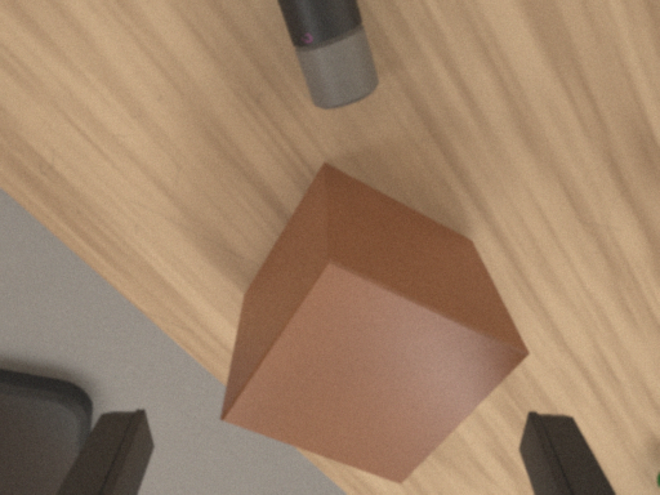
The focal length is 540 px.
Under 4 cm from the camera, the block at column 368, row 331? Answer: Nope.
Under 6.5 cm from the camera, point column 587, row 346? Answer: Nope.
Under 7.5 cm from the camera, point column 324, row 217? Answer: Nope.
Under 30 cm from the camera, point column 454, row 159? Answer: Yep.
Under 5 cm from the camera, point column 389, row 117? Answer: Nope.
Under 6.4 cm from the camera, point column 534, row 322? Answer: Nope.
